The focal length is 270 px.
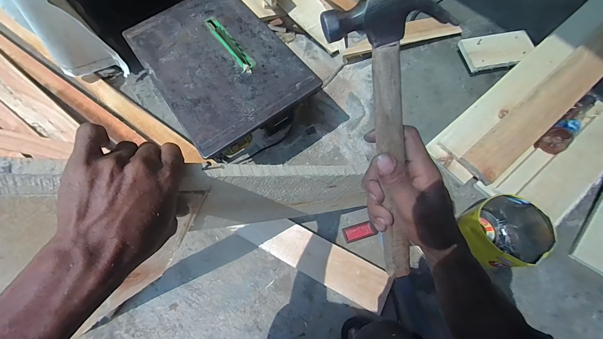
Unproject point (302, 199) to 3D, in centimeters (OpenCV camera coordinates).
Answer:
(0.2, 5.1, 46.7)

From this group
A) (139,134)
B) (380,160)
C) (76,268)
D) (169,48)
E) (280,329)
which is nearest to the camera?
(76,268)

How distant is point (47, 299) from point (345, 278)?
1.942ft

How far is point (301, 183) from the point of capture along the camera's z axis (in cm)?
41.3

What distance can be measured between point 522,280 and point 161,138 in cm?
104.5

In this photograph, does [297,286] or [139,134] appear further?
[139,134]

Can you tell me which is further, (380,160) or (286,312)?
(286,312)

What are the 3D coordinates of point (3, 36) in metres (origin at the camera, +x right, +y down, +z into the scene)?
(-1.166, -0.519, 1.076)

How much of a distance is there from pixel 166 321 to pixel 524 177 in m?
0.977

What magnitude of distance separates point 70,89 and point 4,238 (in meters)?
0.916

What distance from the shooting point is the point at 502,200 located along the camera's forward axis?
658mm

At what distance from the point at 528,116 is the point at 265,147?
2.344 ft

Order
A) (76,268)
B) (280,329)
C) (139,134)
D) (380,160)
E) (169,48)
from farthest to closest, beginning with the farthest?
(139,134)
(169,48)
(280,329)
(380,160)
(76,268)

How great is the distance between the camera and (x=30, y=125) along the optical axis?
2.987 ft

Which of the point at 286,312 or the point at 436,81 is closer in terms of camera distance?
the point at 286,312

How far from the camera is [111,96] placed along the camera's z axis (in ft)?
3.075

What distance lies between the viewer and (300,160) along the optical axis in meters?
0.844

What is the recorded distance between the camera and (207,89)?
2.195 feet

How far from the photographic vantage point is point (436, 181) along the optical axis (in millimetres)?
261

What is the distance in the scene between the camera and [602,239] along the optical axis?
640 mm

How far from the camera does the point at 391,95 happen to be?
0.235 meters

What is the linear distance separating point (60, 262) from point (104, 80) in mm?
1020

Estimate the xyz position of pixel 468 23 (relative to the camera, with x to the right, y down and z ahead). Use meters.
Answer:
(0.597, -0.522, 0.981)
